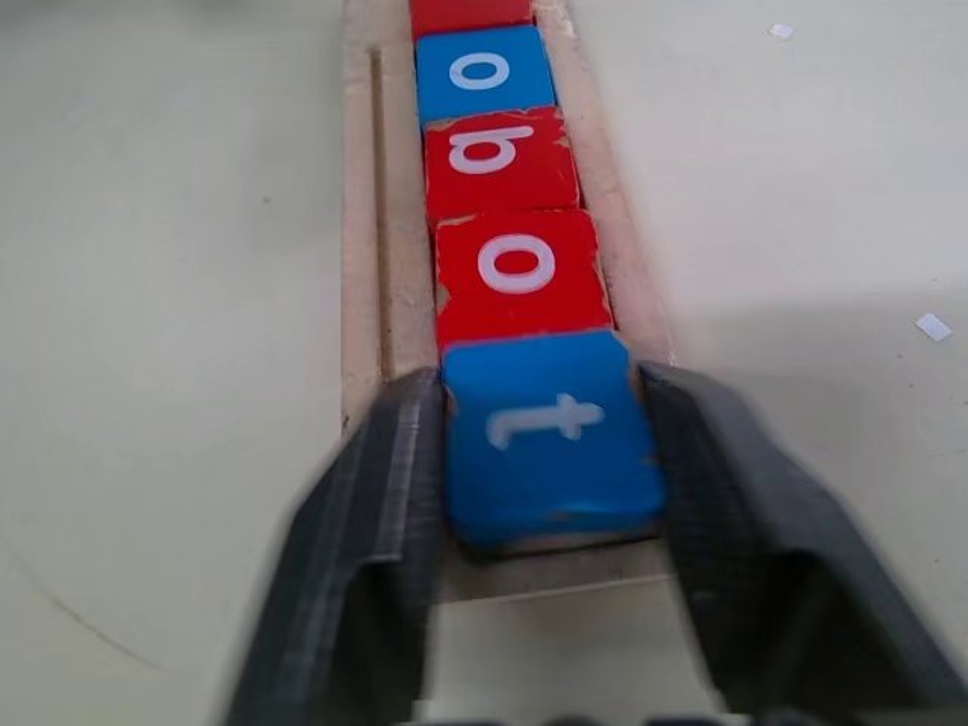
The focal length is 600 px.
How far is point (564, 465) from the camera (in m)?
0.084
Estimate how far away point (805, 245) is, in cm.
12.4
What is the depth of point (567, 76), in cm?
14.7
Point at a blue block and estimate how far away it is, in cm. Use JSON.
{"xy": [549, 431], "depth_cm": 8.7}
